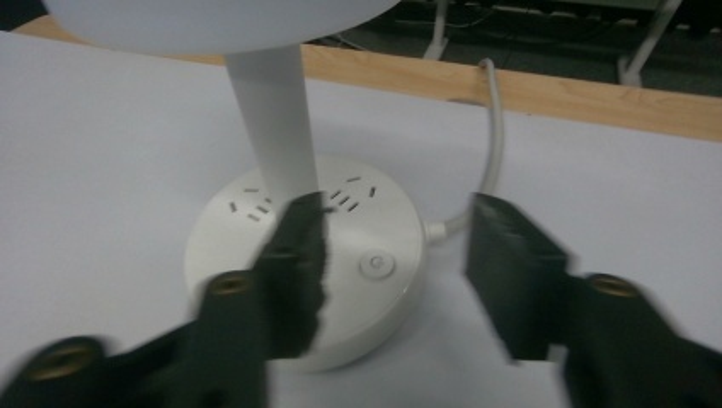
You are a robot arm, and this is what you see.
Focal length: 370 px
[request] Could you tell me how far apart the stem at (271, 119) and the round button at (377, 264) really are in metres? Just the number.
[reply] 0.080
[request] Who is nearer to the camera, the stem at (271, 119) or the wooden strip at (596, 97)?
[reply] stem
[request] What depth does the camera see the round button at (377, 264) at in metres? Just the number.
[reply] 0.167
[request] To grasp the round button at (377, 264), what opening width is needed in metres? Just the number.
[reply] 0.016
